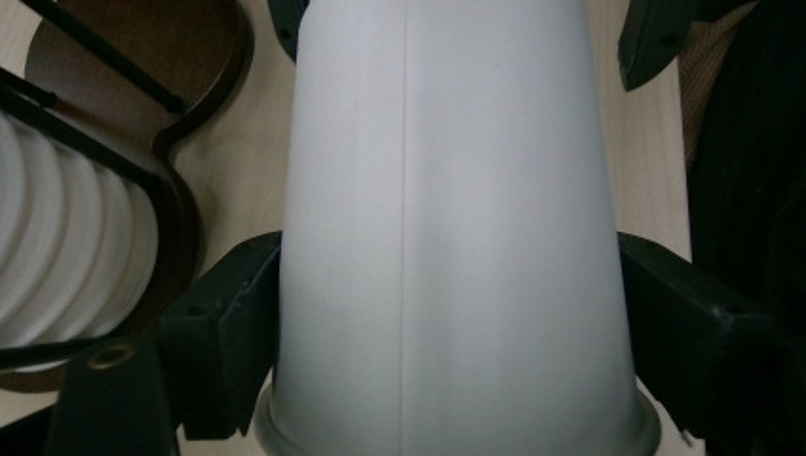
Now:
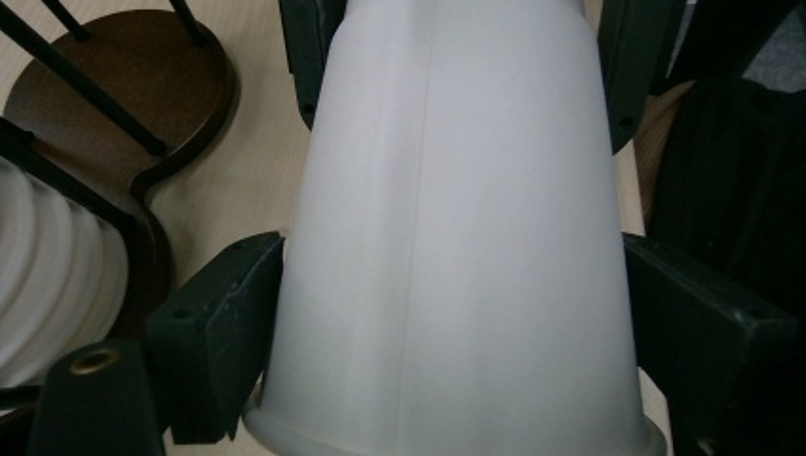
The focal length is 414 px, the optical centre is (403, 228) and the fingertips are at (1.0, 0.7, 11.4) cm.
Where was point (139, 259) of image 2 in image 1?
[167, 216]
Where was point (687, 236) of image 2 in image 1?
[733, 182]
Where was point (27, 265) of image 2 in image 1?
[61, 230]
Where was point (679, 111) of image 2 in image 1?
[735, 39]
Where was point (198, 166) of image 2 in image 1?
[217, 121]
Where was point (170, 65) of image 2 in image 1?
[180, 15]
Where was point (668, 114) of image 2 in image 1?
[723, 43]
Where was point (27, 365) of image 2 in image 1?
[76, 320]
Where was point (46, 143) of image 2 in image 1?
[68, 104]
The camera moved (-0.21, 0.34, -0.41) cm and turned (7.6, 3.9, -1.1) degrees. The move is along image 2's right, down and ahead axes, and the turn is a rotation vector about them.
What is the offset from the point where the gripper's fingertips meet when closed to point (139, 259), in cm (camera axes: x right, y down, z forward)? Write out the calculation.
Same point in image 1: (167, 216)
Lens distortion: small
With the camera's turn undone = (167, 216) rotated by (-7.6, -3.9, 1.1) degrees = (127, 267)
Parallax in x = 127 - 139 = -12 px
Pixels from centre = 127 - 403 = -276 px
Depth = (focal length * move right - pixels from centre * move ahead) / parallax = (414 * (-0.21) - (-276) * (-0.41)) / (-12) = (-86.94 - 113.16) / (-12) = -200.1 / (-12) = 16.7 cm
Right of the camera = (x - centre x) * depth / focal length = (139 - 403) * 16.7 / 414 = -10.6 cm
Down from the camera = (y - centre y) * depth / focal length = (259 - 228) * 16.7 / 414 = 1.3 cm
Offset = (right, down, depth) - fingertips = (-10.6, 1.3, 16.7) - (1.0, 0.7, 11.4) = (-11.6, 0.6, 5.3) cm
Would closing now pinch that exact spot? no
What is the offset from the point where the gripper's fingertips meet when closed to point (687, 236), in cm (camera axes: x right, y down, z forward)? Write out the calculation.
Same point in image 1: (733, 182)
Lens distortion: small
With the camera's turn undone = (733, 182) rotated by (-7.6, -3.9, 1.1) degrees = (688, 244)
Parallax in y = 244 - 236 = 8 px, too small to triangulate
Depth ~ 21.2 cm
Right of the camera ~ 14.7 cm
Down from the camera ~ 0.4 cm
Offset = (right, down, depth) - fingertips = (14.7, 0.4, 21.2) - (1.0, 0.7, 11.4) = (13.7, -0.3, 9.8) cm
Would closing now pinch that exact spot? no
